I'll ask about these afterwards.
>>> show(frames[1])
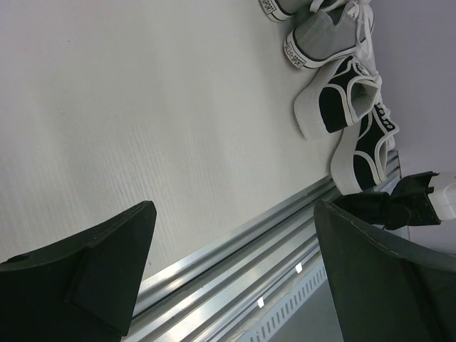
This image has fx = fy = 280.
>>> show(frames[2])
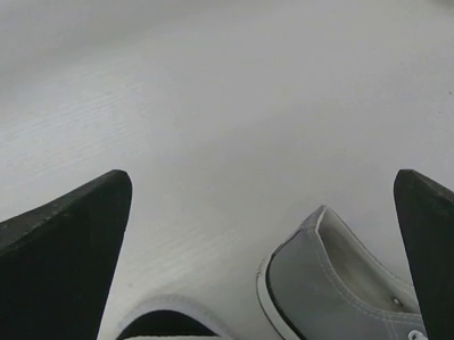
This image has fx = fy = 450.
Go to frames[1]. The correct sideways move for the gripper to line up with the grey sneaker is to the right.
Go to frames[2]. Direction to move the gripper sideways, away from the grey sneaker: left.
